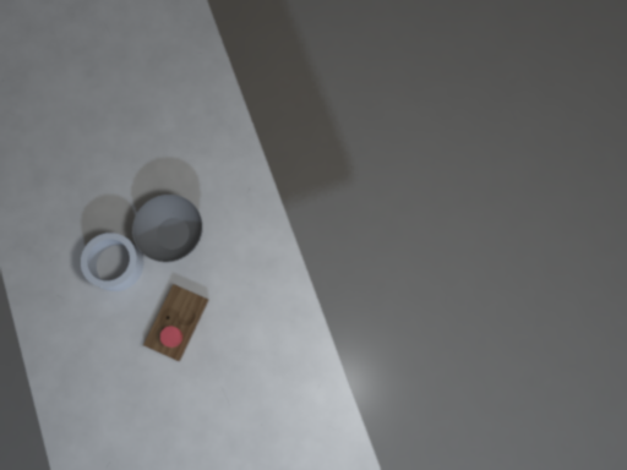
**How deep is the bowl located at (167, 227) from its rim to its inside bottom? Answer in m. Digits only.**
0.043

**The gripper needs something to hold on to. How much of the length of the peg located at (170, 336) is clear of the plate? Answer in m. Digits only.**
0.020

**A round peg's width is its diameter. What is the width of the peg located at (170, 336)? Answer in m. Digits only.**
0.035

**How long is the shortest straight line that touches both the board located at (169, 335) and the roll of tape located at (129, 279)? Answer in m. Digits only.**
0.066

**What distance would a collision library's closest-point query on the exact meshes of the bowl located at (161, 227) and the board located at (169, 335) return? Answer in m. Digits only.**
0.042

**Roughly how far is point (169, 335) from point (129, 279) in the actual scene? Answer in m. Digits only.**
0.126

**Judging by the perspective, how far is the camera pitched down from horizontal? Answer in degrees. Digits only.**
76

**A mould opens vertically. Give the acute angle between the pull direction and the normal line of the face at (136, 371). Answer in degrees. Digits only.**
0

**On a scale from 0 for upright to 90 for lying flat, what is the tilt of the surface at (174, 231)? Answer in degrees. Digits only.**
90

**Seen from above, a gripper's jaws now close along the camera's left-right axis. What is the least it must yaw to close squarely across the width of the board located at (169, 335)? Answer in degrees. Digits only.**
23

